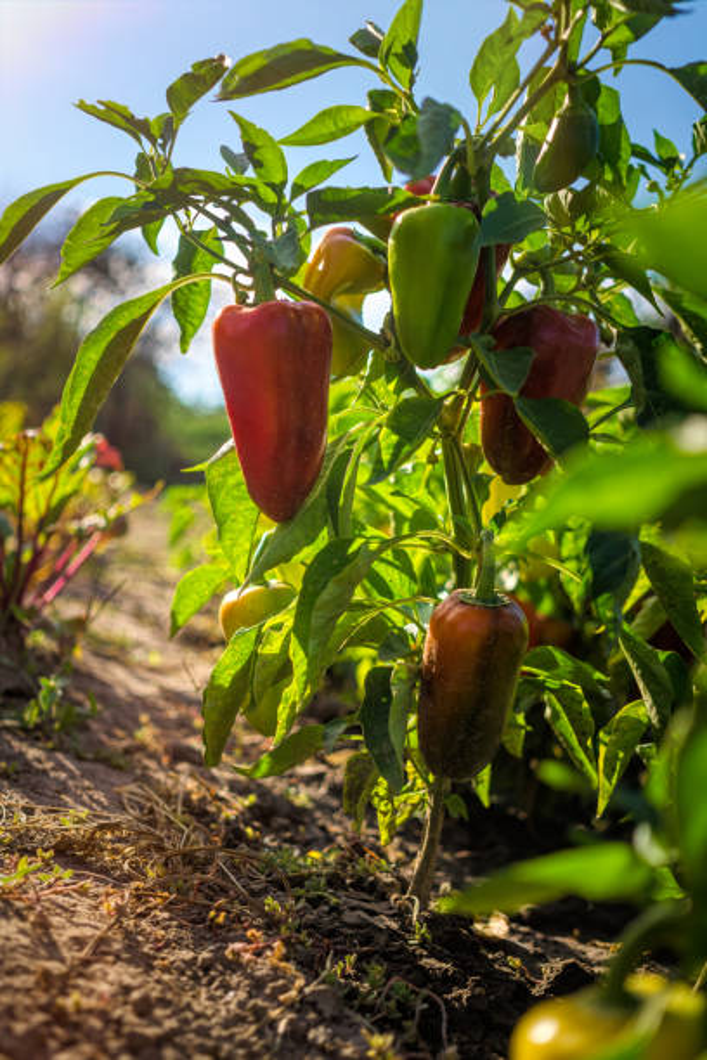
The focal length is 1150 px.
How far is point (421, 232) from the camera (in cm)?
55.5
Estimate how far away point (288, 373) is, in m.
0.60
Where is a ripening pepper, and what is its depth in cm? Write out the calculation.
Pixel: (276, 397)
Endpoints: (269, 302), (283, 522)
Span in the image = √((283 − 269)² + (522 − 302)²) = 220 px
Actual span ≈ 11.6 cm
Depth = focal length × actual span / span in the image = 1150 × 11.6 / 220 = 60.6 cm
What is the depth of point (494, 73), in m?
0.60
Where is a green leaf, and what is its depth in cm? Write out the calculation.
Pixel: (557, 880)
Endpoints: (437, 903), (645, 865)
Span in the image = √((645 − 437)² + (903 − 865)²) = 211 px
Actual span ≈ 7.1 cm
Depth = focal length × actual span / span in the image = 1150 × 7.1 / 211 = 38.7 cm
